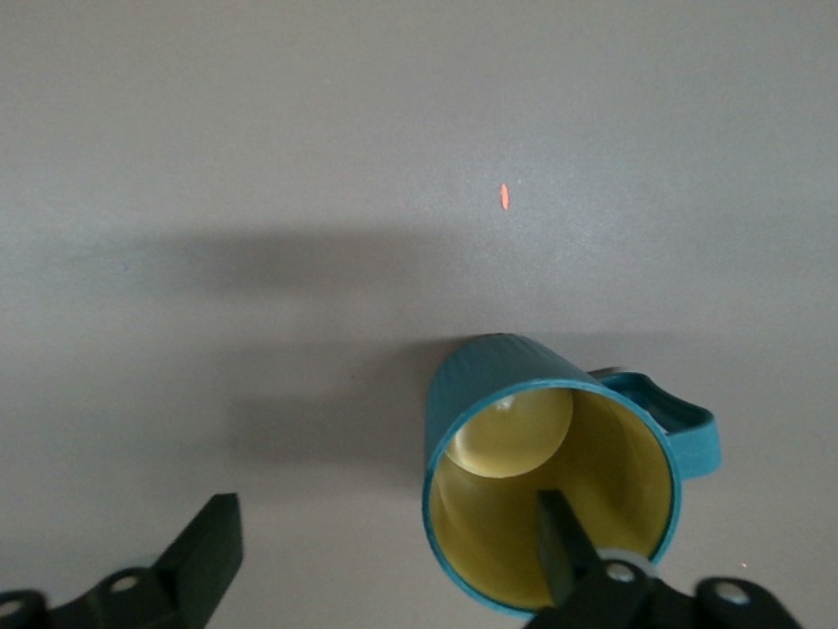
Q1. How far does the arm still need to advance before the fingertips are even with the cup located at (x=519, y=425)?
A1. Estimated 0.086 m.

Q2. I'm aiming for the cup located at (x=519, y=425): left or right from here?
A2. Going by the photo, right.

